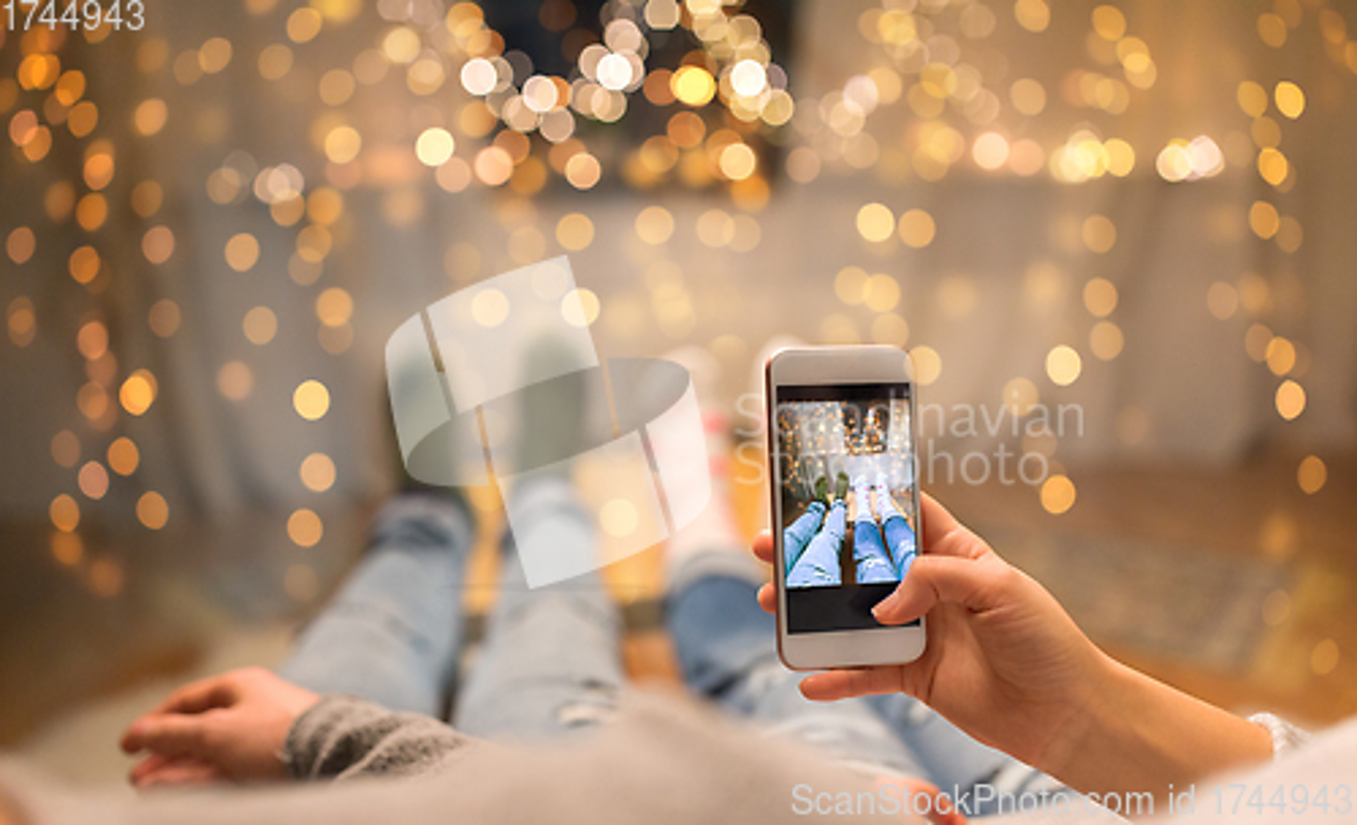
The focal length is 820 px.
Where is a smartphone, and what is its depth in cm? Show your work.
Pixel: (842, 503)
Edge pixels: (842, 348), (842, 666)
Apparent size = 666 - 348 = 318 px
Physical size ≈ 13.6 cm
Distance from the camera = focal length × physical size / apparent size = 820 × 13.6 / 318 = 35.1 cm
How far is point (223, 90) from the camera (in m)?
0.47
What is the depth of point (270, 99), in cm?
47.8
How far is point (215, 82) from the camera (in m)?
0.47
